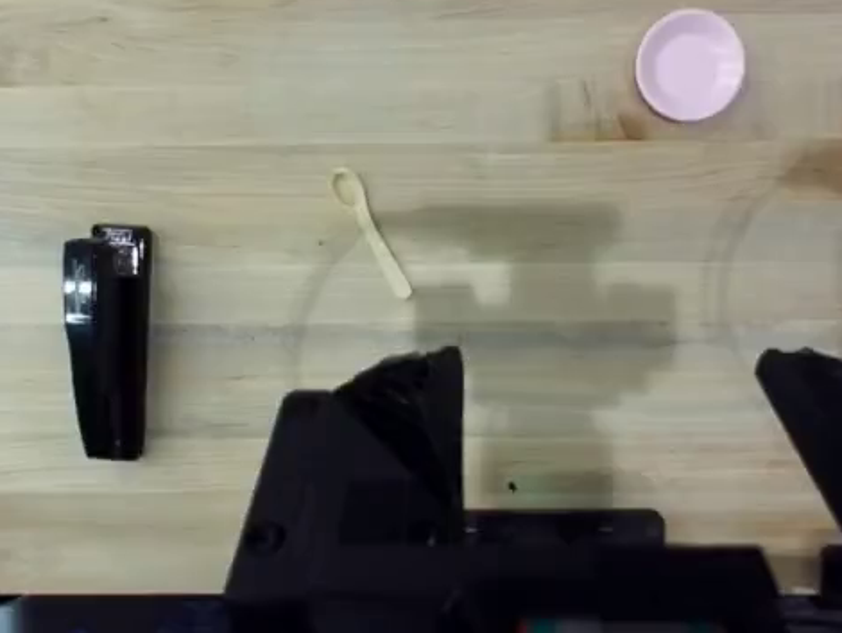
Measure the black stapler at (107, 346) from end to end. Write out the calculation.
Real size ≈ 17.6 cm
Opposite edges: (107, 225), (107, 458)
Apparent size = 458 - 225 = 233 px
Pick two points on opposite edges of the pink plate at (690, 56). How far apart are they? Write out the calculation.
Real size ≈ 7.8 cm
Opposite edges: (636, 65), (744, 65)
Apparent size = 744 - 636 = 108 px
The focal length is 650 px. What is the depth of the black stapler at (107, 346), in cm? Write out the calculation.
Distance from the camera = focal length · real size / apparent size = 650 · 17.6 / 233 = 49.1 cm
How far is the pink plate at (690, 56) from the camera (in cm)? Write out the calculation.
Distance from the camera = focal length · real size / apparent size = 650 · 7.8 / 108 = 46.9 cm
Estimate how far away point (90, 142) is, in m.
0.502
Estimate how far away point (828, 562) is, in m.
0.512
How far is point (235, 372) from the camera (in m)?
0.517
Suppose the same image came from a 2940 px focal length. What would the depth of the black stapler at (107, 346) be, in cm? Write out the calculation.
Distance from the camera = focal length · real size / apparent size = 2940 · 17.6 / 233 = 222.1 cm
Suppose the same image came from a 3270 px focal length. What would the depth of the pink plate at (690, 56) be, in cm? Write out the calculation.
Distance from the camera = focal length · real size / apparent size = 3270 · 7.8 / 108 = 236.2 cm
